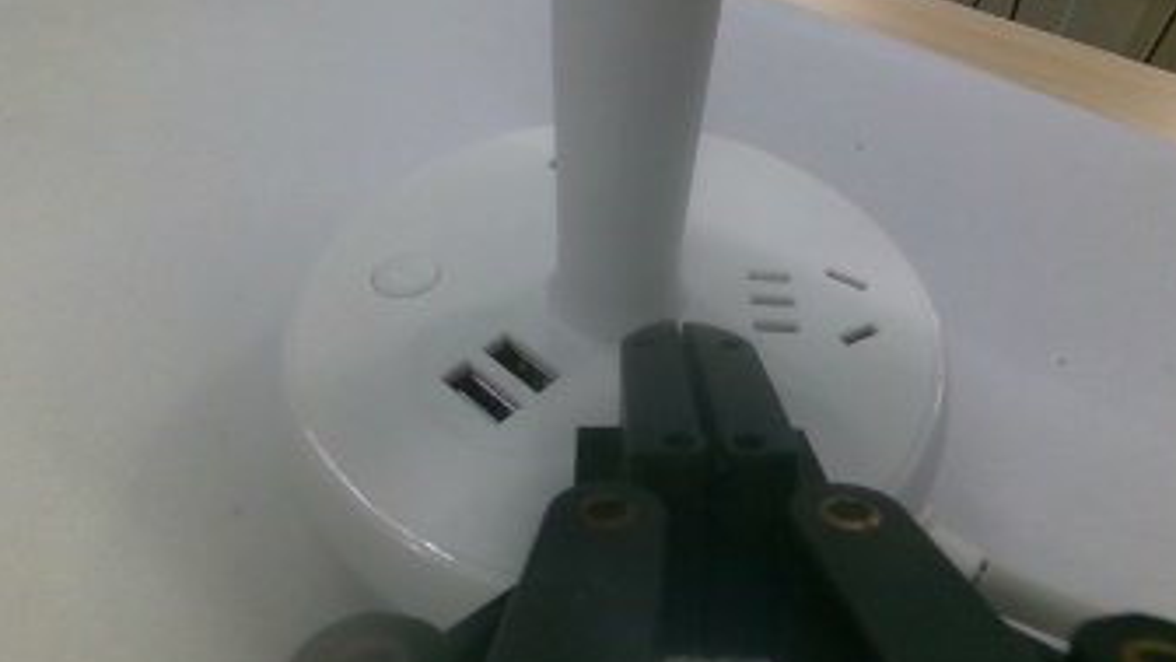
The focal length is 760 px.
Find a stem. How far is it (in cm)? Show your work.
Location: (624, 120)
Edges: (554, 133), (698, 133)
Size in pixels = 698 - 554 = 144 px
True size ≈ 1.6 cm
Distance = focal length · true size / size in pixels = 760 · 1.6 / 144 = 8.4 cm
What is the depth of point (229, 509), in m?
0.135
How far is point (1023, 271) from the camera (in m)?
0.188
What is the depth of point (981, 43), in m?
0.309
